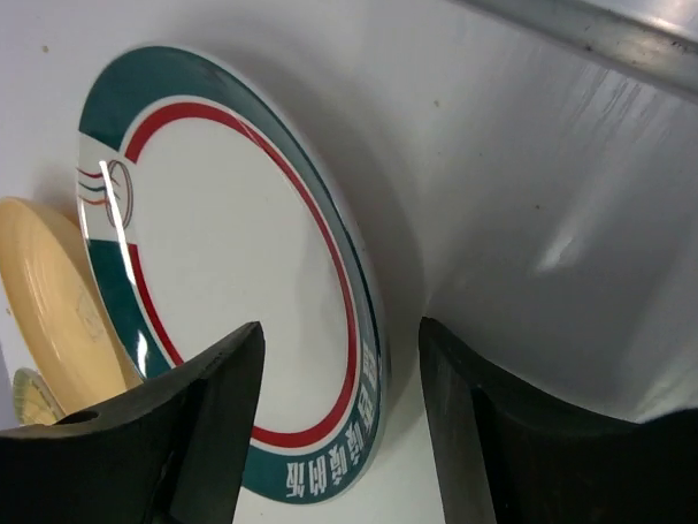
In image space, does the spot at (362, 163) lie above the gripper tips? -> yes
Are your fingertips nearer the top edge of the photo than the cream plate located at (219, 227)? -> no
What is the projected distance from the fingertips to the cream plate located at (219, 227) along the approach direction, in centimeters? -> roughly 6.0 centimeters
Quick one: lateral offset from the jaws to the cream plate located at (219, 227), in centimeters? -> 5.5 centimeters left
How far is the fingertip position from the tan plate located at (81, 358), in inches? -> roughly 12.3 inches
